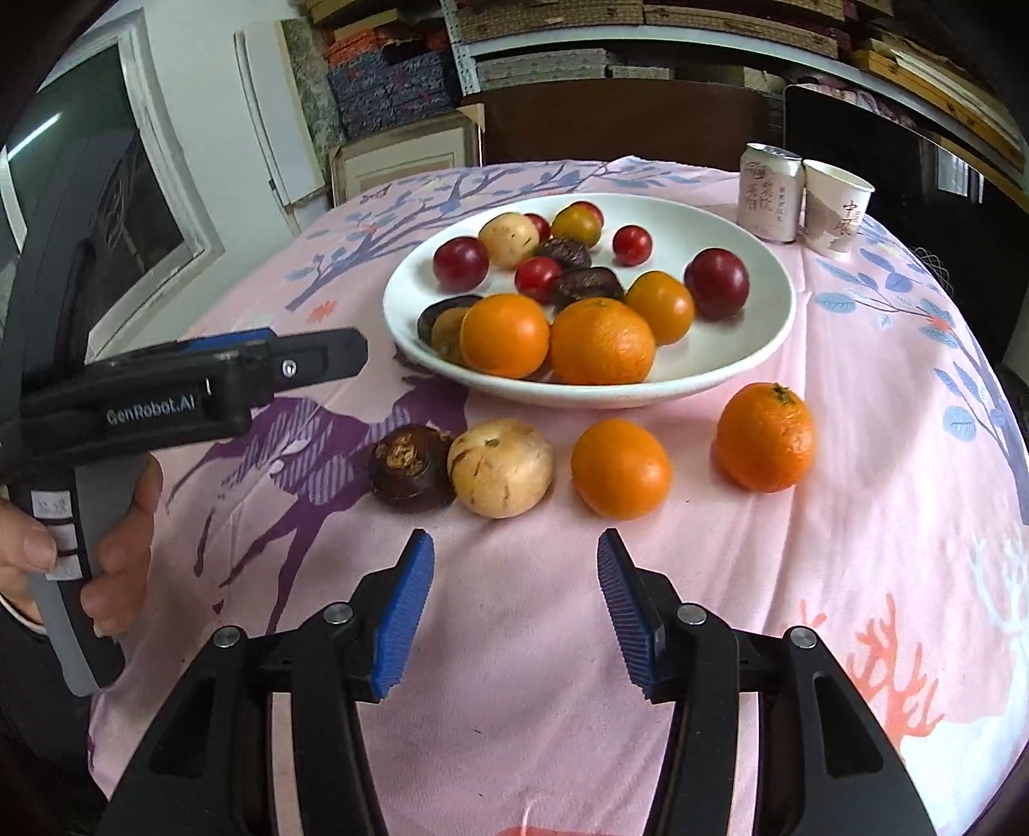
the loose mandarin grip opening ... 3.9 centimeters.
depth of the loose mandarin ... 13.5 centimeters.
